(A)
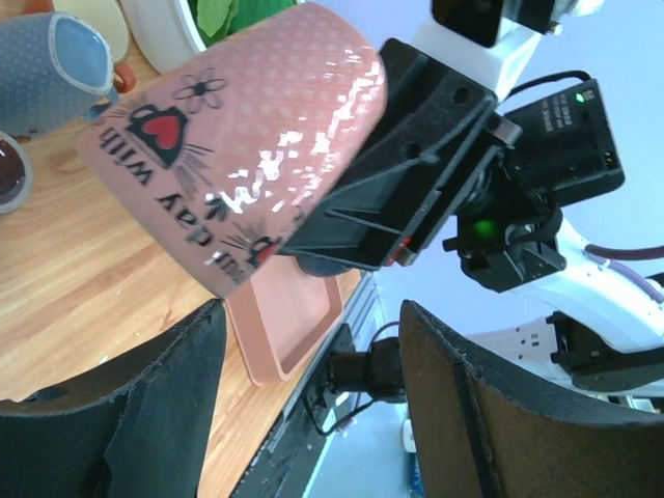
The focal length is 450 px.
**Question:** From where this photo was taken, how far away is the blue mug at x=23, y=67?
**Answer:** 0.237 metres

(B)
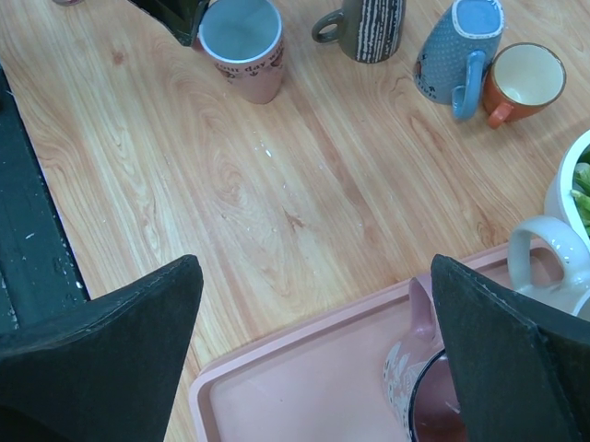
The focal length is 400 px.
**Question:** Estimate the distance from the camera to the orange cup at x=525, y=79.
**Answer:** 0.336 metres

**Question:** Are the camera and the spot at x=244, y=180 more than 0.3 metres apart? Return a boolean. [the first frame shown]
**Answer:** false

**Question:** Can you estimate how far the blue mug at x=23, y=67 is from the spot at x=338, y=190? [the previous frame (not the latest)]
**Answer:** 0.193 metres

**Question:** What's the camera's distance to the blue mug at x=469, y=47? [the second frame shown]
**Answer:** 0.319 metres

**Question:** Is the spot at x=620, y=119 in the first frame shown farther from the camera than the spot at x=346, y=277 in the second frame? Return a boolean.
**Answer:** true

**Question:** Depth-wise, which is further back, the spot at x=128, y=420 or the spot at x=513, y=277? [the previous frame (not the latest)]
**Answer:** the spot at x=513, y=277

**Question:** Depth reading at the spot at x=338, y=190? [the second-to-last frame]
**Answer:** 0.186 metres

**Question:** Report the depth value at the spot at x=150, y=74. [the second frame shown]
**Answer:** 0.426 metres

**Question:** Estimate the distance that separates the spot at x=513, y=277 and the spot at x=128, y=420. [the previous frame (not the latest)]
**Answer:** 0.310 metres

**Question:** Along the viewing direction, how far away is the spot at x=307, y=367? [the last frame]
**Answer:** 0.339 metres

